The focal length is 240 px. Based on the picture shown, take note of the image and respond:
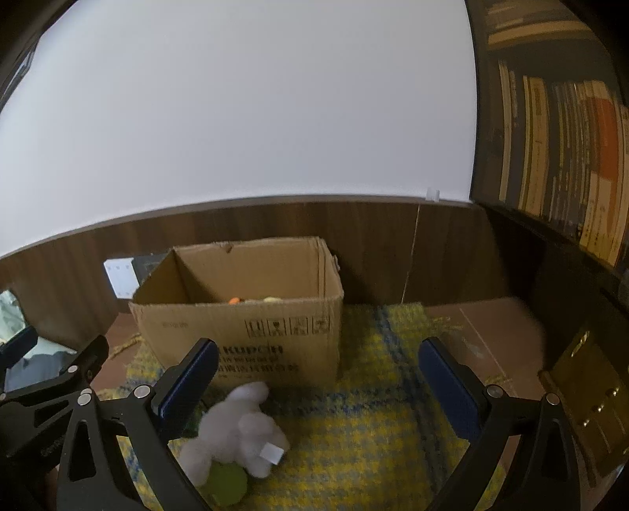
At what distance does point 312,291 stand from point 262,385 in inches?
6.78

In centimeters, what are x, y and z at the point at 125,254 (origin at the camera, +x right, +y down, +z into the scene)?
(-36.8, -3.0, 35.5)

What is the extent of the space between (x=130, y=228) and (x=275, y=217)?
271mm

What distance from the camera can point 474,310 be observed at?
0.44 m

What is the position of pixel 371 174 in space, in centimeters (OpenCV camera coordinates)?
(8.8, -15.7, 36.9)

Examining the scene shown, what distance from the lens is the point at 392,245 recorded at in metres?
0.38

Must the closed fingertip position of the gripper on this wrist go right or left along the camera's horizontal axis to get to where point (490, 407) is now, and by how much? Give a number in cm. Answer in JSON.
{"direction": "right", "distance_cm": 5.4}

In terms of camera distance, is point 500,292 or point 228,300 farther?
point 500,292

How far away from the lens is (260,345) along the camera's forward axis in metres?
0.24

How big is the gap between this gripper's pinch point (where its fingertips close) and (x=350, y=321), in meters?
0.29

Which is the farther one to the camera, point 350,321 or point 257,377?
point 350,321

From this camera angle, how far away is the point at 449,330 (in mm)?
388

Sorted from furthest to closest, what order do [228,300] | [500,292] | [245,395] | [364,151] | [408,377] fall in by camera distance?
[500,292]
[228,300]
[364,151]
[408,377]
[245,395]

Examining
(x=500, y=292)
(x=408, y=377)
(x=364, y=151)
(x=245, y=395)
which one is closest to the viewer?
(x=245, y=395)

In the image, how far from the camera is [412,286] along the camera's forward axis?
1.401 ft

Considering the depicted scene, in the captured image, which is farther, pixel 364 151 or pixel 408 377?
pixel 364 151

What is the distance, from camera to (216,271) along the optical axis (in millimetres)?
352

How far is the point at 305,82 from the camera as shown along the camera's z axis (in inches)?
11.36

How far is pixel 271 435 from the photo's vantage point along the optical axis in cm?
18.9

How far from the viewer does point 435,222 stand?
0.37 m

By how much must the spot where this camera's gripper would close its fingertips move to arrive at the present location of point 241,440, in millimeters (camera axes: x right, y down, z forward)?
(-74, 127, 53)

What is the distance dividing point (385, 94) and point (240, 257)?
0.34 metres

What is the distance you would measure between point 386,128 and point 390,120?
0.02 meters

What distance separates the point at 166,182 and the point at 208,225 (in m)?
0.13

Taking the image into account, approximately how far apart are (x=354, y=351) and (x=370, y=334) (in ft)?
0.16

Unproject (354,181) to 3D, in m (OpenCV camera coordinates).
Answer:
(0.059, -0.145, 0.373)

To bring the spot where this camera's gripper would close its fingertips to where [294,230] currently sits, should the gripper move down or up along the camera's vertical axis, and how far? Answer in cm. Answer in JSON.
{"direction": "up", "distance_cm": 9.6}
